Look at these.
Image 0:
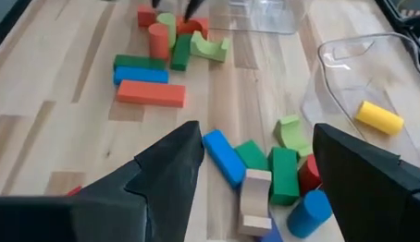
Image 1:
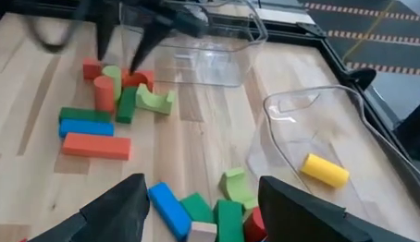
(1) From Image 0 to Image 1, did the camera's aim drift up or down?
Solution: Up
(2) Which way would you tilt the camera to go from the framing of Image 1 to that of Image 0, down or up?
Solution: Down
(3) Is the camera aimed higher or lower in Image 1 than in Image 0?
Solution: Higher
